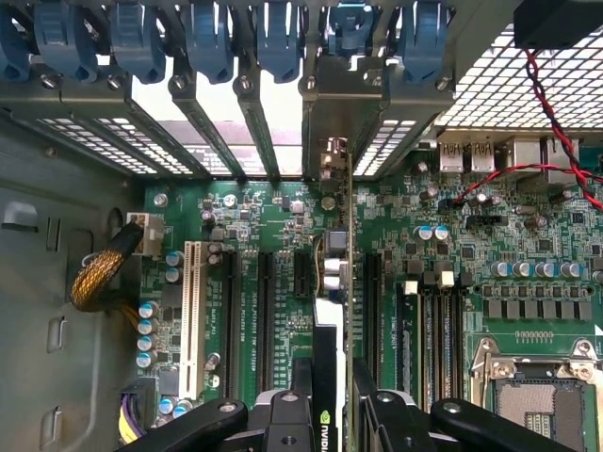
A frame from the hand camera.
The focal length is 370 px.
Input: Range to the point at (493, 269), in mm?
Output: 217 mm
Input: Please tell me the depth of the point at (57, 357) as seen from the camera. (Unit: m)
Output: 0.16 m
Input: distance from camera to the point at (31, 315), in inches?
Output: 6 in
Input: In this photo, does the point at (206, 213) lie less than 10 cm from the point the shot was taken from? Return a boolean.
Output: False
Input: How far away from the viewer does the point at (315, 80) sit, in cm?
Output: 11 cm
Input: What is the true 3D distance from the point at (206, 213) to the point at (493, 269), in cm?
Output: 17 cm
